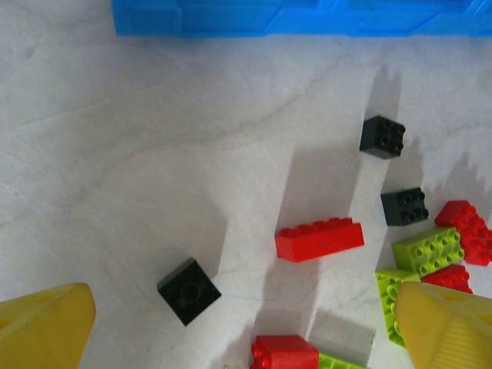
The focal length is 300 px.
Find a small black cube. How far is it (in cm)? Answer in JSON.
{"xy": [381, 138], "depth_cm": 26.6}
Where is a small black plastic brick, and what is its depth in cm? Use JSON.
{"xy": [188, 291], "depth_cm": 20.6}
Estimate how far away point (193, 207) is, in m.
0.234
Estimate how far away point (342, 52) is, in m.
0.291
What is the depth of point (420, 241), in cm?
27.6
